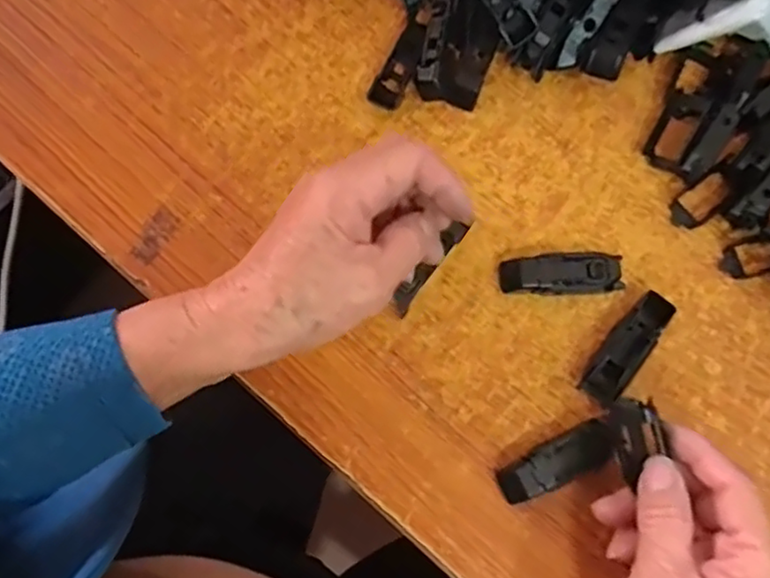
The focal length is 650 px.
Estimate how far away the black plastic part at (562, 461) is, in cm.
34.2
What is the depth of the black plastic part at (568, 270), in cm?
36.1
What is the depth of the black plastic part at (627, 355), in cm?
35.5
